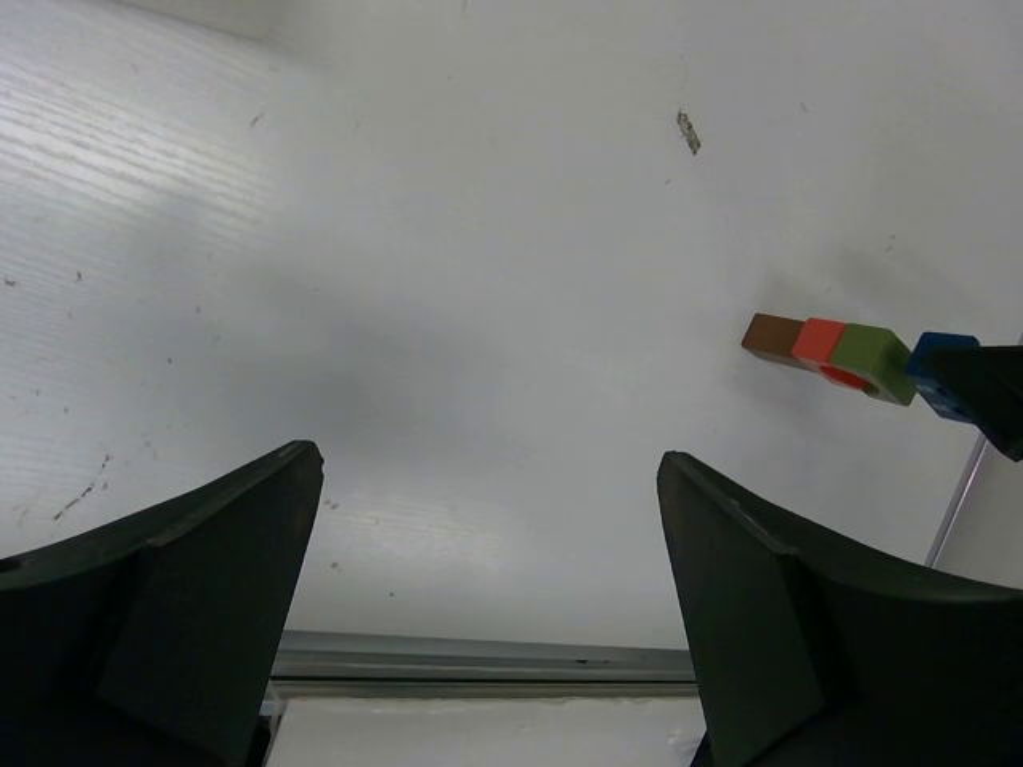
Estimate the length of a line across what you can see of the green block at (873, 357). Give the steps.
Physical size ≈ 6.5 cm
Opposite edges: (843, 332), (915, 393)
Size in the image = √((915 - 843)² + (393 - 332)²) = 94 px
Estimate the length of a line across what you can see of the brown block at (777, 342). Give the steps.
Physical size ≈ 3.4 cm
Opposite edges: (773, 362), (784, 319)
Size in the image = √((784 - 773)² + (362 - 319)²) = 44 px
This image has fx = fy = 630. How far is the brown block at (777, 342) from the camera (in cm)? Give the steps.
Distance = focal length · physical size / size in the image = 630 · 3.4 / 44 = 48.7 cm
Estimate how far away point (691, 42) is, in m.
0.41
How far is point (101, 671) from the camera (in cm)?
7.3
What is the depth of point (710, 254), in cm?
46.3
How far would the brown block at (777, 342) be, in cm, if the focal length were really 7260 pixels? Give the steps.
Distance = focal length · physical size / size in the image = 7260 · 3.4 / 44 = 561.0 cm
